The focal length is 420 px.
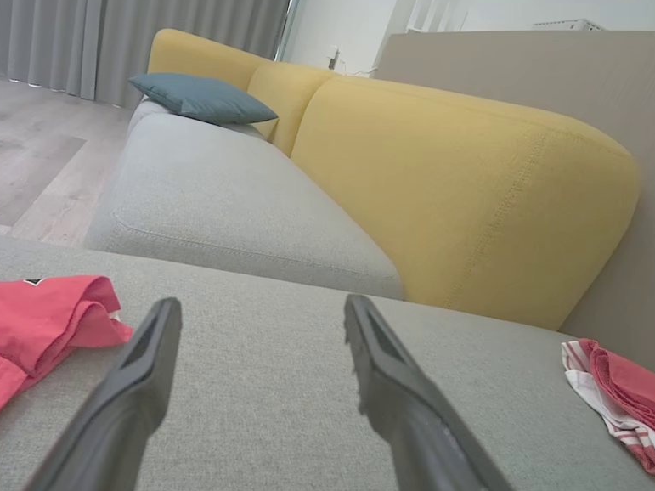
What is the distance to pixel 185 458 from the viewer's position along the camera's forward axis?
0.737ft

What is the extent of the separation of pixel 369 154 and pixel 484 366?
30.02 inches

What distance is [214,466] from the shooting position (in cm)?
22.8

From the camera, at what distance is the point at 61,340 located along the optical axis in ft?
0.767

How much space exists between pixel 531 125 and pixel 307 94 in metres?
1.135

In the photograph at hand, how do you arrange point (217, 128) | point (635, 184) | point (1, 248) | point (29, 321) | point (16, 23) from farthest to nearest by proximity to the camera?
point (16, 23) → point (217, 128) → point (635, 184) → point (1, 248) → point (29, 321)

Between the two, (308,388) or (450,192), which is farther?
(450,192)

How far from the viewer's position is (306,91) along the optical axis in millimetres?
1729

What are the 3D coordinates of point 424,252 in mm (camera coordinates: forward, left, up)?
(841, -183, -15)

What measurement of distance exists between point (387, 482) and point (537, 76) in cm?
113.7

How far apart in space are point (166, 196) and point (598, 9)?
51.49 inches

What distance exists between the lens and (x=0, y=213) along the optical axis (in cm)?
110.8

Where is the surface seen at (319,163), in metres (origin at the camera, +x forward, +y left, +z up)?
(1.413, 0.031, 0.271)

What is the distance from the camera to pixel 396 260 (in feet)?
2.993

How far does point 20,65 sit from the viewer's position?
2.933 meters

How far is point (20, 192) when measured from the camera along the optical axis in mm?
1281

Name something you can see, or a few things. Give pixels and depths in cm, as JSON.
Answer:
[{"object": "blue pillow", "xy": [200, 98], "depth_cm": 161.2}]

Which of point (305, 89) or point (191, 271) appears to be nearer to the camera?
point (191, 271)
